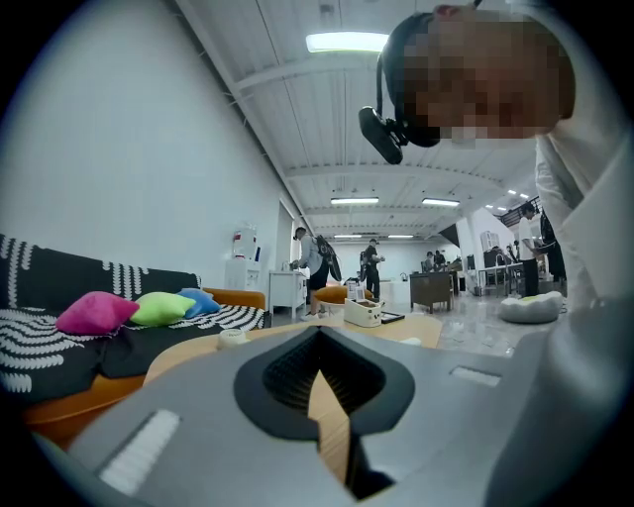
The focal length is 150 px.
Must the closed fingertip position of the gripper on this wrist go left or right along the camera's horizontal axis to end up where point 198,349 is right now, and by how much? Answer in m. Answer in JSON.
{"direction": "left", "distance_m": 0.295}

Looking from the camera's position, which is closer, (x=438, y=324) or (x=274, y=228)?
(x=438, y=324)

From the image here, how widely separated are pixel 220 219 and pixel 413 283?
3.617 metres

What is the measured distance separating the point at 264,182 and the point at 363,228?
3.869 metres

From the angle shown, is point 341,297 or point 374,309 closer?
point 374,309

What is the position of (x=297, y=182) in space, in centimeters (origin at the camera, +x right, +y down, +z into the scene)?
(-41.5, -170.9, 334.1)

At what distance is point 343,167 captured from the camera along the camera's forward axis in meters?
2.712

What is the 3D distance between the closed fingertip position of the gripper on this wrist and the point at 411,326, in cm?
59.2

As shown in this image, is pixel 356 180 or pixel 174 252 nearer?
pixel 174 252

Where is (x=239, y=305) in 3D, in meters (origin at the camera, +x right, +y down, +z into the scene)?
(-0.548, 0.367, 0.988)

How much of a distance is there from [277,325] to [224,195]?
1.847 meters

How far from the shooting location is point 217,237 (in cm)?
138.4

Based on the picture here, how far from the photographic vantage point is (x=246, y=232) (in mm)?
1598

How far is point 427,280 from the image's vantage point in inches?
94.31

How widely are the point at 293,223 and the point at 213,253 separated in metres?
3.339

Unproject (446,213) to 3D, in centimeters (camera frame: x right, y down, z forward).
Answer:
(439.3, -139.1, 400.8)

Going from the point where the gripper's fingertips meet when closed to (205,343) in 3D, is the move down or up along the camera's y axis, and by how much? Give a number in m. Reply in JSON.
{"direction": "down", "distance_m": 0.184}

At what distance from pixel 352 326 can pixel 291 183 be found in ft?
11.362

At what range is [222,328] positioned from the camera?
644 millimetres

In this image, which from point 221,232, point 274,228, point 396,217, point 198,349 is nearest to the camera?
point 198,349

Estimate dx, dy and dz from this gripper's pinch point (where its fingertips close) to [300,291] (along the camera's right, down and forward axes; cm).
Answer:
(-29.0, 66.2, 273.6)

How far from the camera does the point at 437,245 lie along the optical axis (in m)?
5.099

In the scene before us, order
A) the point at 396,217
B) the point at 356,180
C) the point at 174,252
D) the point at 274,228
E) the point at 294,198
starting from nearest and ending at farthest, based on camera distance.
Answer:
the point at 174,252, the point at 274,228, the point at 356,180, the point at 294,198, the point at 396,217

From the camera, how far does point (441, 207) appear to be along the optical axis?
12.969 ft

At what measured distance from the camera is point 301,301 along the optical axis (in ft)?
9.646

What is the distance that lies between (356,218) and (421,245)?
9.575ft

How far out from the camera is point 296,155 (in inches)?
99.08
